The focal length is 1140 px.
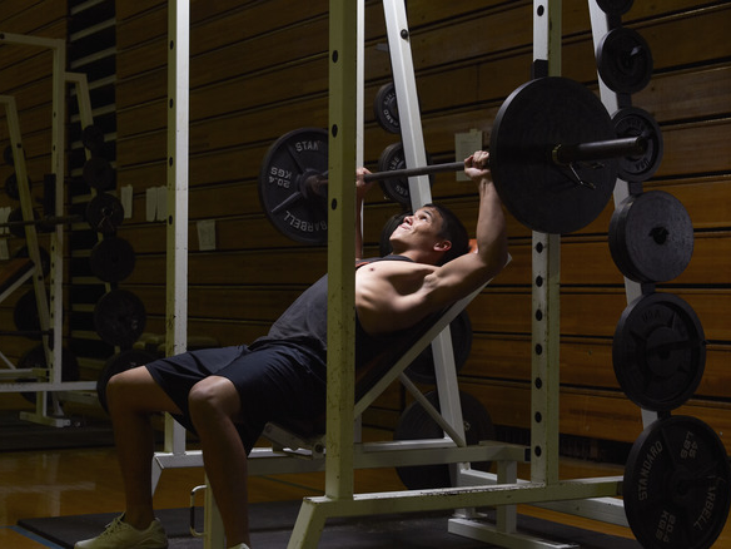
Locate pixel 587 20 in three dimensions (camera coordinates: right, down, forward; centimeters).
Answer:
(80, -92, 418)

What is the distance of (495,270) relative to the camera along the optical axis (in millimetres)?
2653

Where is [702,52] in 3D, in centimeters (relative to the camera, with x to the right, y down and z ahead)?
(112, -74, 385)

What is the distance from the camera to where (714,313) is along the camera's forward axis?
384cm

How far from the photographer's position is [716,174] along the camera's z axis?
383cm

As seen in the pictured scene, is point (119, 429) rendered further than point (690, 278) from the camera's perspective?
No

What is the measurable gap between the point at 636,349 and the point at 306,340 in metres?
0.76

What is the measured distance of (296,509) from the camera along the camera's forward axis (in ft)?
10.9

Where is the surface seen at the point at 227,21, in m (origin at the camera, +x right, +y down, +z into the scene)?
(-0.72, -1.32, 5.95)

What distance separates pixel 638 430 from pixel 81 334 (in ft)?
13.9

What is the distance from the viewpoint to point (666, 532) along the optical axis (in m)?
2.65

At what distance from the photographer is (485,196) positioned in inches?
102

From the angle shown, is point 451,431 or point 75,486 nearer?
point 451,431

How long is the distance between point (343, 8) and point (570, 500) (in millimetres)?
1343

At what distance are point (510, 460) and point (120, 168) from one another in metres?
4.51

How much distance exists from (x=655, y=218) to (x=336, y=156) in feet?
2.86

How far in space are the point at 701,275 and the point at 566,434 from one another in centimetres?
83

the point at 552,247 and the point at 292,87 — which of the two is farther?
the point at 292,87

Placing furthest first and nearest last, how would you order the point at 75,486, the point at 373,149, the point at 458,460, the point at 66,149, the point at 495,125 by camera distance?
the point at 66,149 > the point at 373,149 > the point at 75,486 > the point at 458,460 > the point at 495,125

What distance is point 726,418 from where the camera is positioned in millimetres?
3796

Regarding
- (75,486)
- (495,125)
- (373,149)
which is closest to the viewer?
(495,125)

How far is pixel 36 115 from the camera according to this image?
782 cm

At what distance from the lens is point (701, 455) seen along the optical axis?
2.74 m
